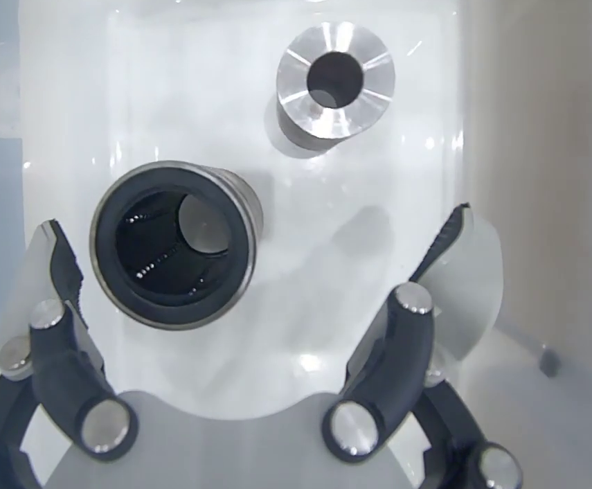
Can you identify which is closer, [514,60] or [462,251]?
[462,251]

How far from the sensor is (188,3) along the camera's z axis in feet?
0.458

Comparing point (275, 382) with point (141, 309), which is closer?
point (141, 309)

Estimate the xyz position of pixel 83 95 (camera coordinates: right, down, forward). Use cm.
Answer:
(-10.8, -7.5, 14.6)

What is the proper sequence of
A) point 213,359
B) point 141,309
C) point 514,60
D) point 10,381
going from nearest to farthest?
1. point 10,381
2. point 141,309
3. point 514,60
4. point 213,359

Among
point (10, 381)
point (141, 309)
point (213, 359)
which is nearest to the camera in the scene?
point (10, 381)

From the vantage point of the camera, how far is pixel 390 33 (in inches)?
5.84

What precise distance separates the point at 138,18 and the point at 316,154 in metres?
0.111

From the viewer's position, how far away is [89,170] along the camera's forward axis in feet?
0.505

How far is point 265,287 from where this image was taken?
17.2cm

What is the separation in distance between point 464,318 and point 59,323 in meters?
0.101

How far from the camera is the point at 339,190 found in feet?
0.535

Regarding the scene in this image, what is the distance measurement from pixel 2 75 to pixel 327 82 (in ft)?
0.565

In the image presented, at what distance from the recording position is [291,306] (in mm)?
175

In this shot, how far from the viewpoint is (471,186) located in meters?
0.162

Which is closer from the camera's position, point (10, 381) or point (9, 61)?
point (10, 381)

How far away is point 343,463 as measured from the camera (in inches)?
2.38

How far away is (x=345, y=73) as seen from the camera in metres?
0.105

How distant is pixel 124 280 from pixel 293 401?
4.82 inches

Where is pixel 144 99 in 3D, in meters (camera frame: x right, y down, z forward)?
(-0.076, -0.072, 0.148)

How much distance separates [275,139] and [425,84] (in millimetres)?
74

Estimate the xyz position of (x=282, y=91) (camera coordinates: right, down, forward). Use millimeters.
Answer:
(-5, -51, 105)

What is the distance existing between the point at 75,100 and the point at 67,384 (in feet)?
0.478
